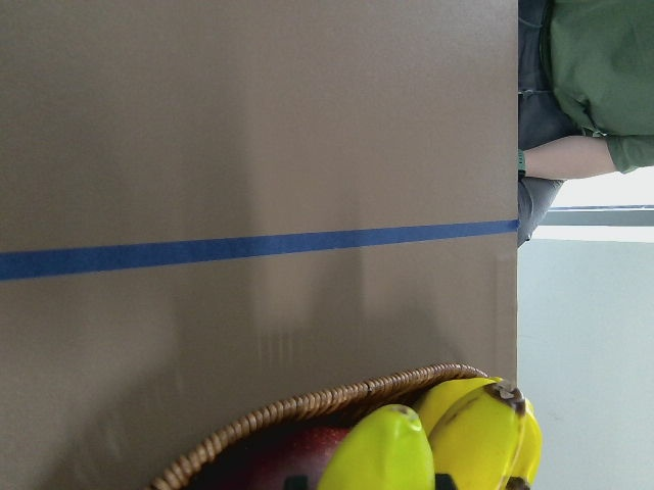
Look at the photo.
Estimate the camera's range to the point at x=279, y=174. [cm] About 24.3 cm.
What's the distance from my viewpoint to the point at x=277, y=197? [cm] About 24.3 cm.
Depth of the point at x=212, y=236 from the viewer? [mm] About 221 mm.
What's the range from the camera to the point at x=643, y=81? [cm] About 89.3 cm.
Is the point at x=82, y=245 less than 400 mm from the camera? Yes.
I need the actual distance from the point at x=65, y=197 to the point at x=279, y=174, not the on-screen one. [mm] About 100 mm.
